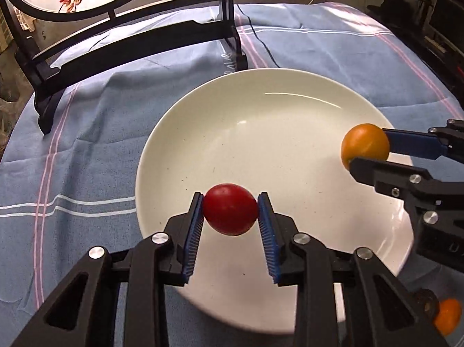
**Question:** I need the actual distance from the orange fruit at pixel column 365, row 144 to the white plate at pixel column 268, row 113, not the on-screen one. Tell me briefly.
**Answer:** About 124 mm, straight-line.

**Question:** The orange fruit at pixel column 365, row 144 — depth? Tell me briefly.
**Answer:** Looks like 118 mm.

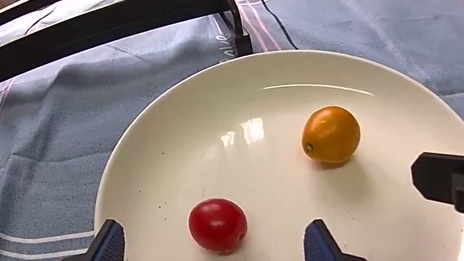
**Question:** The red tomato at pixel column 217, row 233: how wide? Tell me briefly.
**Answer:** Around 33 mm, I'd say.

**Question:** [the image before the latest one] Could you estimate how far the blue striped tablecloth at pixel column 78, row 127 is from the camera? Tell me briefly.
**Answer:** It's 238 mm away.

